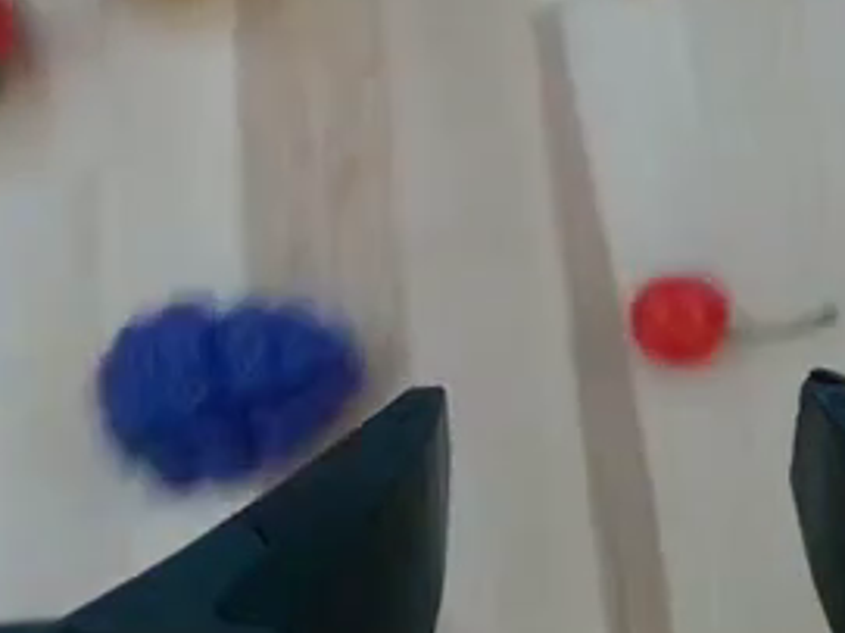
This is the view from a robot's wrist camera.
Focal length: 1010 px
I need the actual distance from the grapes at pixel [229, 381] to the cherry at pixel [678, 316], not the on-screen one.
11.0 centimeters

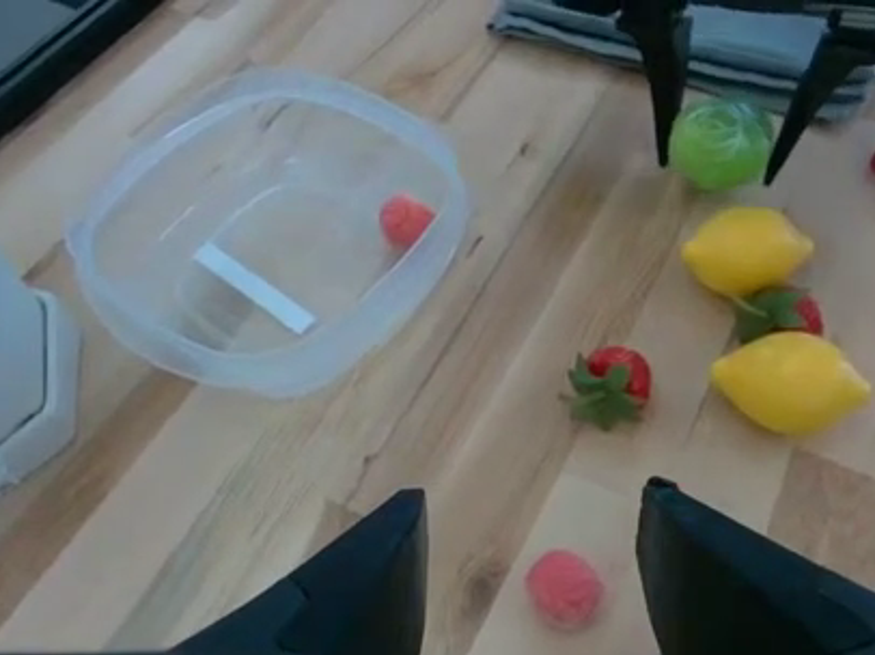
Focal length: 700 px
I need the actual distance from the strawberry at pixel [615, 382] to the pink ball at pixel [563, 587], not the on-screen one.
8.8 centimeters

